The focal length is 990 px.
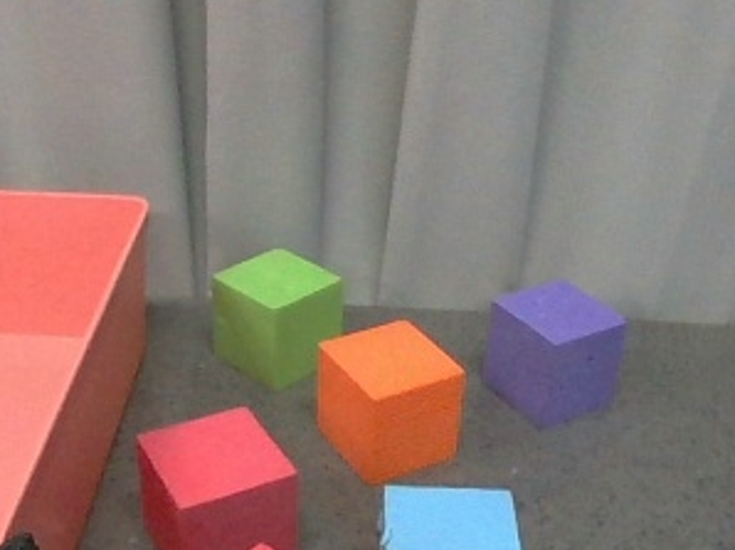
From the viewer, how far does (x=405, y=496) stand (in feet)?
1.458

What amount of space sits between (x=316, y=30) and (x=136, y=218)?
166 mm

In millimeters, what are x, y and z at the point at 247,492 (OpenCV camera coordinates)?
(-55, 100, 446)

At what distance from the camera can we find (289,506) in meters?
0.464

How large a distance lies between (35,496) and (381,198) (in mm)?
381

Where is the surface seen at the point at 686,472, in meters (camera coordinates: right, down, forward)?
(0.189, 0.116, 0.573)

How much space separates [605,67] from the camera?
0.657m

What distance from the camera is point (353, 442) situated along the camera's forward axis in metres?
0.547

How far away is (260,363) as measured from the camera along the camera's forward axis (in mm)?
625

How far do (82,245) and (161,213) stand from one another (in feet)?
0.263

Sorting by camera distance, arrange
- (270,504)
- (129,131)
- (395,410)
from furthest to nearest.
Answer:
(129,131) → (395,410) → (270,504)

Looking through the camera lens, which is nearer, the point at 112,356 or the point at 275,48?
the point at 112,356

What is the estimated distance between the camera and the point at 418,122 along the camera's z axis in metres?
0.660

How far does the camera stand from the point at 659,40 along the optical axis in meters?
0.641

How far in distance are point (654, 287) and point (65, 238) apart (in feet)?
1.337

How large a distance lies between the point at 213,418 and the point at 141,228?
14.8 cm

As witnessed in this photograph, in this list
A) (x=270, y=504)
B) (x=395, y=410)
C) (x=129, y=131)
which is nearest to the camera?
(x=270, y=504)

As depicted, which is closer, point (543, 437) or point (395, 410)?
point (395, 410)

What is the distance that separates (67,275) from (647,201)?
1.288 feet

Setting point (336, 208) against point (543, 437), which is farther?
point (336, 208)

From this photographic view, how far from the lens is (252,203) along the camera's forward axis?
68.9cm

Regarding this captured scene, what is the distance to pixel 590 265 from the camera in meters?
0.719

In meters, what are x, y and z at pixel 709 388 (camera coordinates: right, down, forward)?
(0.230, 0.077, 0.660)
